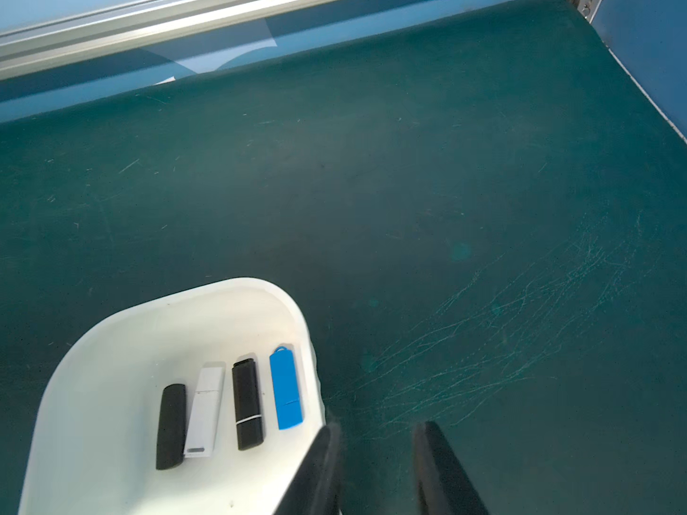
From the end effector fingertips to the blue drive it is 0.163m.
